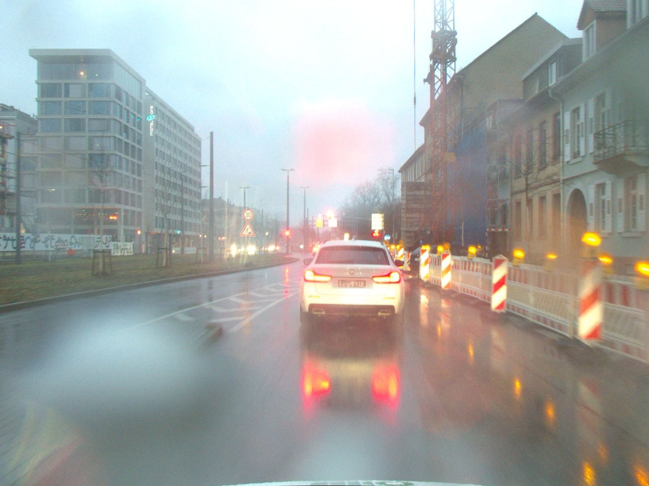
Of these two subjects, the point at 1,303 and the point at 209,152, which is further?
the point at 209,152

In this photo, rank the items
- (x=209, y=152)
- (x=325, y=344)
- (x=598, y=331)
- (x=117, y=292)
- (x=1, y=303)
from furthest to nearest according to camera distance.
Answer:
1. (x=209, y=152)
2. (x=117, y=292)
3. (x=1, y=303)
4. (x=325, y=344)
5. (x=598, y=331)

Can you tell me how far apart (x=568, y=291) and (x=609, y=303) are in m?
0.52

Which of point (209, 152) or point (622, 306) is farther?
point (209, 152)

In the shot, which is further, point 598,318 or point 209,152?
point 209,152

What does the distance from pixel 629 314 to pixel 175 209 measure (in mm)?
27648

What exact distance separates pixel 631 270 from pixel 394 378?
3.82 meters

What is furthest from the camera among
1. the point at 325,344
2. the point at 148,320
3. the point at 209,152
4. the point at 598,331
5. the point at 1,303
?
the point at 209,152

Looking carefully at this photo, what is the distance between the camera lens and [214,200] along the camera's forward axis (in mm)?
33475

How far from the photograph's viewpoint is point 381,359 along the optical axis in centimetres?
1023

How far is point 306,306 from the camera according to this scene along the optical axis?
1037 centimetres

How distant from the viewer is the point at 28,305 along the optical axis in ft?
44.1

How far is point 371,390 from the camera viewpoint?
10229 mm

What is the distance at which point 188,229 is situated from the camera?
3329 cm

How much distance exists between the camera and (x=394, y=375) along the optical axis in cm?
1028

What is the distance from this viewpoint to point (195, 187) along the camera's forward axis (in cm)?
3338

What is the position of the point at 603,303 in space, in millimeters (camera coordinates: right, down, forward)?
(3677, 764, 8602)

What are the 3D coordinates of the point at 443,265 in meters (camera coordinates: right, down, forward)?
(3.55, 0.65, 19.54)

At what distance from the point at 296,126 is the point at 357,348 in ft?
80.0

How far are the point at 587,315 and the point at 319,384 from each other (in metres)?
4.08

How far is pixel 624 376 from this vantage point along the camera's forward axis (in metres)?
8.13

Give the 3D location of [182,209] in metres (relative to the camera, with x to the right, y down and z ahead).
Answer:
(-7.21, -1.63, 33.33)

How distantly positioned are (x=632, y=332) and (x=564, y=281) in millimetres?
2238
